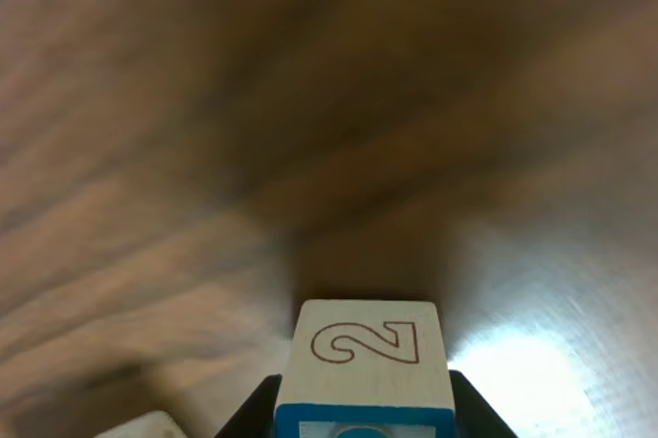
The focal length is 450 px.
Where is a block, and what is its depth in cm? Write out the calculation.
Position in the image: (364, 412)
Endpoints: (278, 397), (452, 397)
Apparent size = 452 − 278 = 174 px
Physical size ≈ 2.9 cm
Distance from the camera = focal length × physical size ÷ apparent size = 450 × 2.9 ÷ 174 = 7.5 cm
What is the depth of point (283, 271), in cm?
10.2
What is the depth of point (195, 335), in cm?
11.3
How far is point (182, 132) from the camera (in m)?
0.09
